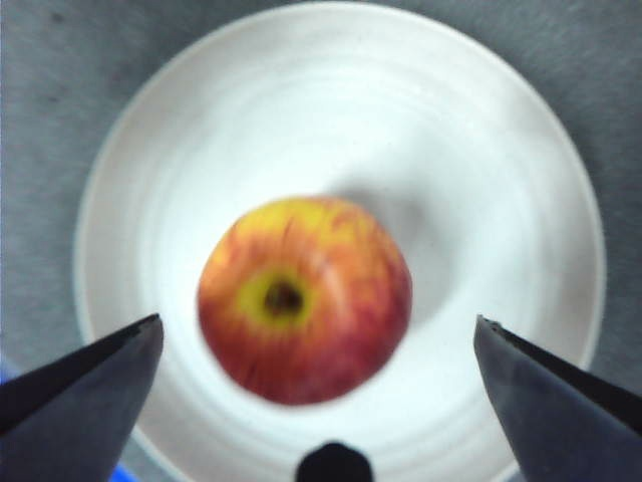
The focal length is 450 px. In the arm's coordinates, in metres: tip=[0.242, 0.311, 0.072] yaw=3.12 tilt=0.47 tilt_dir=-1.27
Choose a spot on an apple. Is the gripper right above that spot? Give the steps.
Apple: pixel (304, 296)
Where the gripper would land: (328, 327)
Error right in the picture ≈ -0.006 m
Error up in the picture ≈ 0.009 m
Picture right, in the arm's axes = (cos(yaw), sin(yaw)) = (cos(3.12), sin(3.12)) = (-1.000, 0.022)
Picture up, in the arm's axes = (-sin(yaw), cos(yaw)) = (-0.022, -1.000)
Move = error right × picture right + error up × picture up = -0.006 × (-1.000, 0.022) + 0.009 × (-0.022, -1.000) = (0.006, -0.009) m
New position = tip + move = (0.242, 0.311) + (0.006, -0.009) = (0.248, 0.302) m
Distance to move = √(0.006² + (-0.009)²) = 0.011 m
Lined up (within 0.02 m)? 0.011 < 0.02, so yes
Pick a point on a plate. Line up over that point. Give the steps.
Plate: pixel (368, 104)
Where the gripper would land: (328, 327)
Error right in the picture ≈ 0.008 m
Error up in the picture ≈ 0.086 m
Picture right, in the arm's axes = (cos(yaw), sin(yaw)) = (cos(3.12), sin(3.12)) = (-1.000, 0.022)
Picture up, in the arm's axes = (-sin(yaw), cos(yaw)) = (-0.022, -1.000)
Move = error right × picture right + error up × picture up = 0.008 × (-1.000, 0.022) + 0.086 × (-0.022, -1.000) = (-0.010, -0.086) m
New position = tip + move = (0.242, 0.311) + (-0.010, -0.086) = (0.232, 0.225) m
Distance to move = √((-0.010)² + (-0.086)²) = 0.087 m
Already lined up (within 0.02 m)? 0.087 ≥ 0.02, so no
